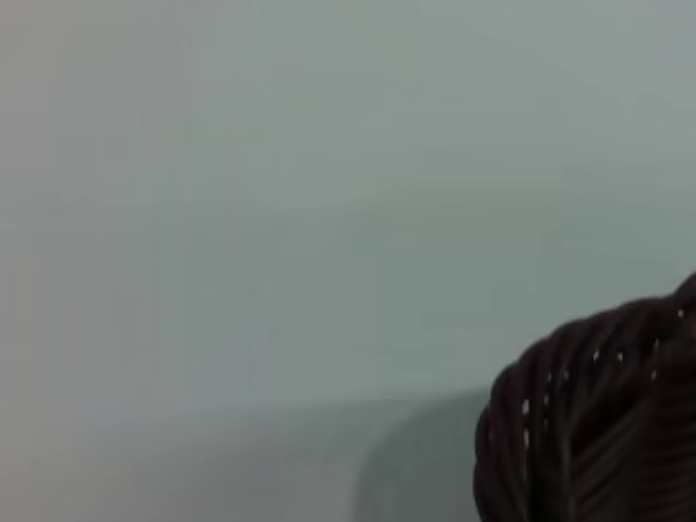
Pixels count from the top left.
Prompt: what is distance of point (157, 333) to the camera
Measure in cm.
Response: Around 43.4 cm.

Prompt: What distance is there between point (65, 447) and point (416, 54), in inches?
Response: ~8.0 in

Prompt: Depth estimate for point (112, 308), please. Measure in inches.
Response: Depth: 17.2 in.

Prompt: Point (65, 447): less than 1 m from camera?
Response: yes

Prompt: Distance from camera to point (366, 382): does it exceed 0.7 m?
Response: no

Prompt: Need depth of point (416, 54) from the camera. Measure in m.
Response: 0.514 m or so.

